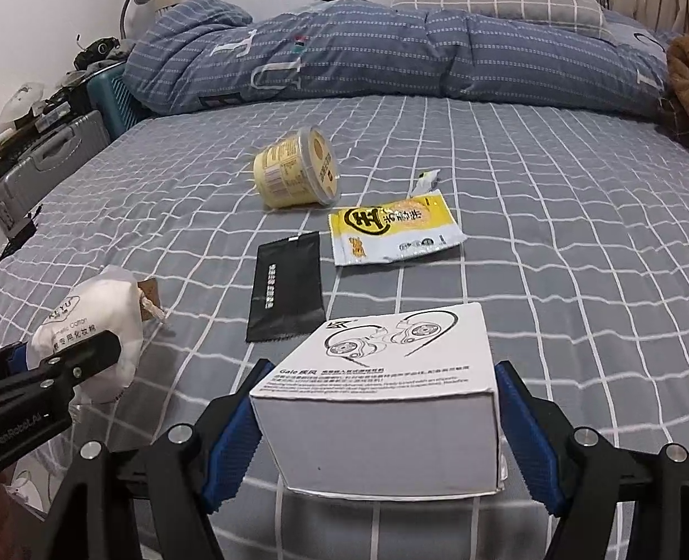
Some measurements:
The spot at (392, 1) has a depth from the camera of 73.8 cm.
The spot at (403, 82) has a depth from the camera of 67.5 cm.
The spot at (480, 239) has a depth from the camera of 28.2 cm.
The spot at (562, 450) has a depth from the camera of 5.8 cm.
The spot at (607, 132) has a depth from the camera of 50.9 cm.
